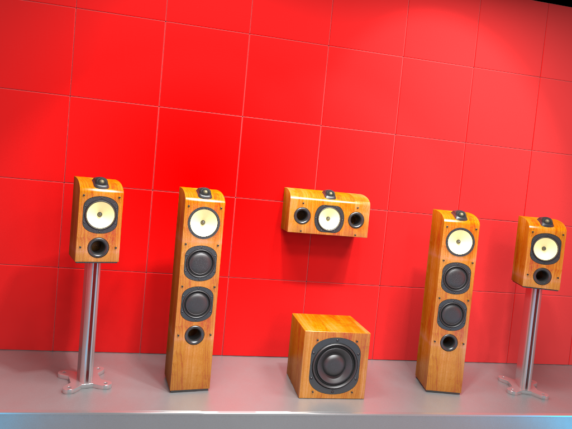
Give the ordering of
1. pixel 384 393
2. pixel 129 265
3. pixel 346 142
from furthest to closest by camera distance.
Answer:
pixel 346 142
pixel 129 265
pixel 384 393

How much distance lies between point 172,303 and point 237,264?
588mm

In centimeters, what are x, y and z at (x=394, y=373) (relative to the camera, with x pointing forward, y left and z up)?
(308, -67, -99)

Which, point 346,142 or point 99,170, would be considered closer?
point 99,170

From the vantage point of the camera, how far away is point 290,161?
311cm

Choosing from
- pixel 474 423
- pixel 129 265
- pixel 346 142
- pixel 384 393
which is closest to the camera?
pixel 474 423

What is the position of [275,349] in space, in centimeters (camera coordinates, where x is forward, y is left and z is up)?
(318, 7, -87)

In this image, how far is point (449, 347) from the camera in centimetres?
282

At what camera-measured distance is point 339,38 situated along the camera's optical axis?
10.2 ft

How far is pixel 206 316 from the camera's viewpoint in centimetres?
254

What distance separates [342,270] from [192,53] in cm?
164

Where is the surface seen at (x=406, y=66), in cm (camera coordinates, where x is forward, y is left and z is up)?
(321, -78, 96)

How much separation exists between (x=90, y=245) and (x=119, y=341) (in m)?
0.87

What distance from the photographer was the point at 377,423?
2483 millimetres

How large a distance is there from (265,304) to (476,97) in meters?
1.96

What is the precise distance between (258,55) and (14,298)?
203 cm

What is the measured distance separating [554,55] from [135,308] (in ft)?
10.6

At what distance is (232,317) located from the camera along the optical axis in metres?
3.11

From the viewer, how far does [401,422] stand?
251cm

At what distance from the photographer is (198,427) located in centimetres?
232

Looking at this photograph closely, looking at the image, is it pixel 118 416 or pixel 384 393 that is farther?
pixel 384 393

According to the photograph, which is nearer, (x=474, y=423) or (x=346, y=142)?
(x=474, y=423)

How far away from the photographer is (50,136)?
2.85 meters
